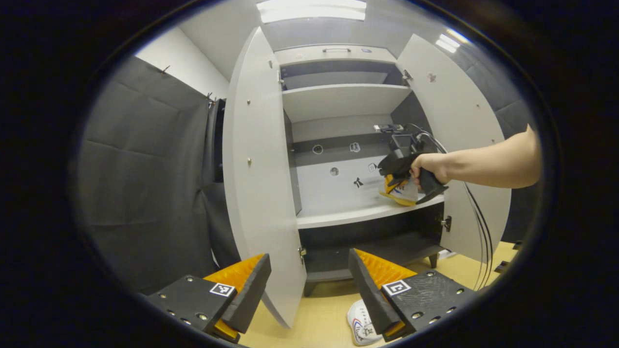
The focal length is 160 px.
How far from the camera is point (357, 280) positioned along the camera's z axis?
97 mm

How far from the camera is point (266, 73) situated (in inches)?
11.32

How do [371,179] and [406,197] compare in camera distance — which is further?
[371,179]

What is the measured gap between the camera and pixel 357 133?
63.1 centimetres

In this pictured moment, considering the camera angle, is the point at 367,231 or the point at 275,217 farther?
the point at 367,231

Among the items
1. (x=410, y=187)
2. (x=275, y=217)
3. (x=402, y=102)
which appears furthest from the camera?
(x=402, y=102)

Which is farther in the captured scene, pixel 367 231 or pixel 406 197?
pixel 367 231

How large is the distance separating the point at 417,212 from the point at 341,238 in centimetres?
35.0

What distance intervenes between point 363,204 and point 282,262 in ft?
1.617

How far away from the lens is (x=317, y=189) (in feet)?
2.086

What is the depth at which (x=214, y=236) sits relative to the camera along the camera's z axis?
0.801 meters

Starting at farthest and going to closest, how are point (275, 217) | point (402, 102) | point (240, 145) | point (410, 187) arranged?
1. point (402, 102)
2. point (410, 187)
3. point (275, 217)
4. point (240, 145)

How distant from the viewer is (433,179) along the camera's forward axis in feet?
0.787

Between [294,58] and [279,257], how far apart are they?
758 mm

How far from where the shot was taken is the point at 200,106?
96.9 cm

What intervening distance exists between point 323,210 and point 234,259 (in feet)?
2.450

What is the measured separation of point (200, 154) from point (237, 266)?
109.2 centimetres

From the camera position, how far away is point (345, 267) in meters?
0.387

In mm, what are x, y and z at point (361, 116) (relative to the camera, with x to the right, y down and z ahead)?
(235, -296, 630)

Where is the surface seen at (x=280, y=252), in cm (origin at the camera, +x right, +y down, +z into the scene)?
(-4.8, 14.7, 22.5)

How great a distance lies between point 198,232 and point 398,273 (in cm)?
108.0

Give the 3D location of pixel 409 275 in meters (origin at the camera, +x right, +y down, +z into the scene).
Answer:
(0.073, 0.084, 0.072)

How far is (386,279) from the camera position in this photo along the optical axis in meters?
0.077
